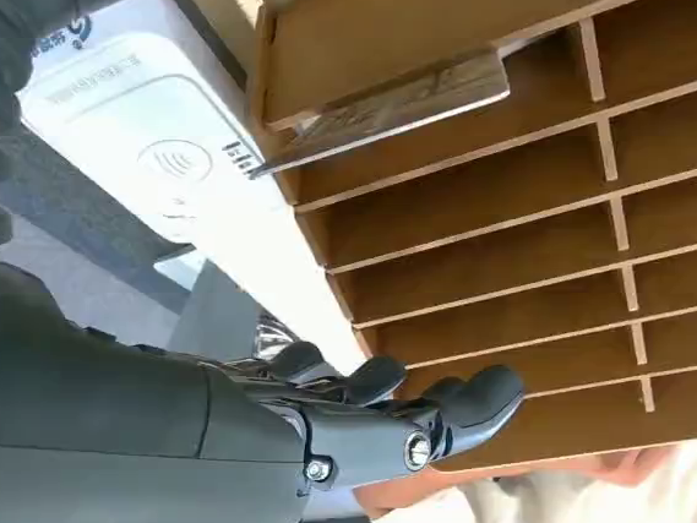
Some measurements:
Input: So how far away from us is the white card reader at x=151, y=143 in this picture?
Output: 8.6 inches
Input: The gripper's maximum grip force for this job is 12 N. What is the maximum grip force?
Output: The maximum grip force is 12 N.
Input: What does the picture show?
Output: A dark robotic hand reaches beside a brown compartmented organizer, with a white device bearing a wireless-style symbol nearby.
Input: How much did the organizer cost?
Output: Can't tell from the photo.
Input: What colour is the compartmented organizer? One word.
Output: Brown
